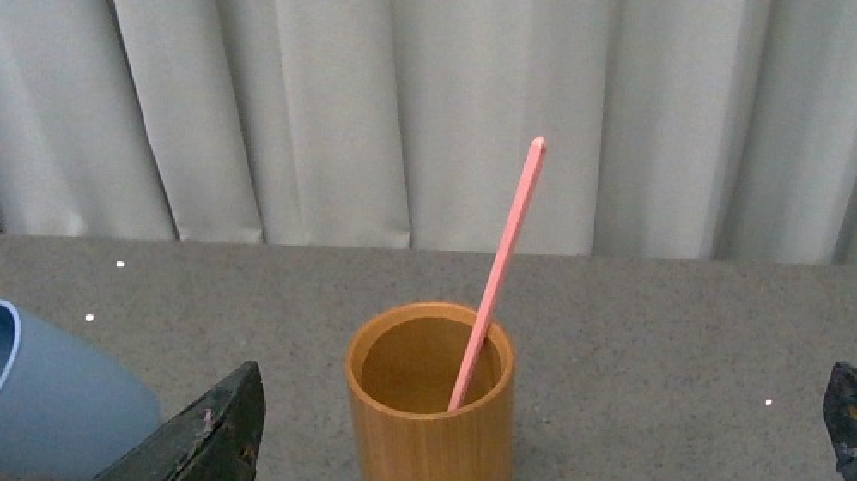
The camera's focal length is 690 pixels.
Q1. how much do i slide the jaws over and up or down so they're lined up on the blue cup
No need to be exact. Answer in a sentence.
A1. Jog 0.21 m to the left and 0.17 m down.

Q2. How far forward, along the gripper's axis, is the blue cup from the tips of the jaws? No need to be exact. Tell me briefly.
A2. 0.16 m more.

